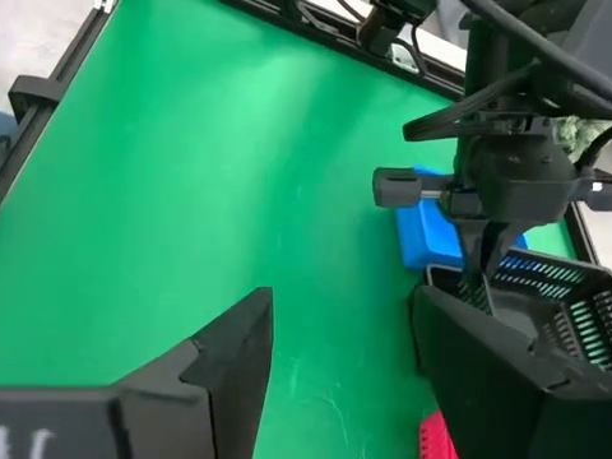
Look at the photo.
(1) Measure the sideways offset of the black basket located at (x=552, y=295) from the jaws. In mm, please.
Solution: right 254
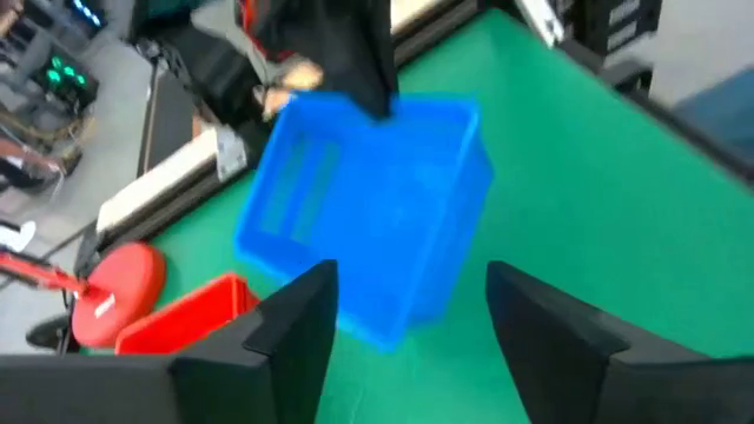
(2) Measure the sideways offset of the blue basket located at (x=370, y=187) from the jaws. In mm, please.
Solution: left 17
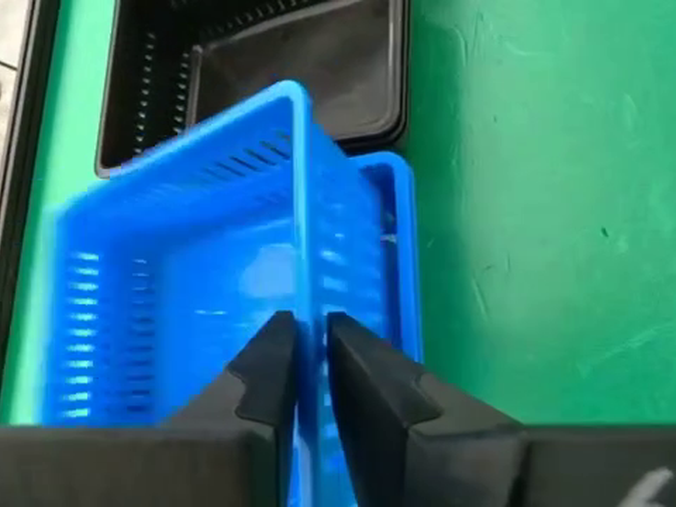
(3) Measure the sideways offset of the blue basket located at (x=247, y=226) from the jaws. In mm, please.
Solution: left 20
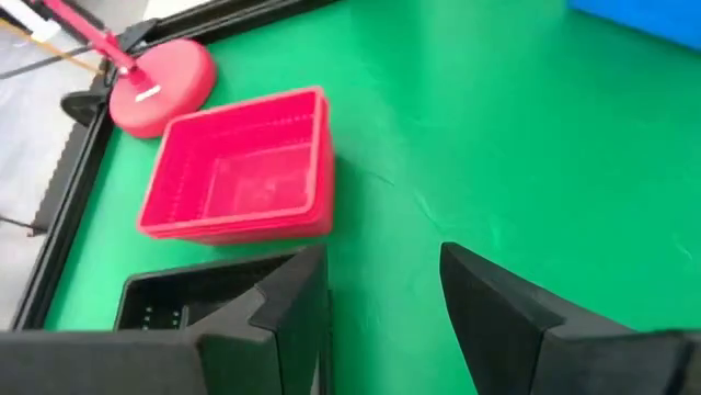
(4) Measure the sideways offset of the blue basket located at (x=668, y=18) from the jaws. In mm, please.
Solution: right 231
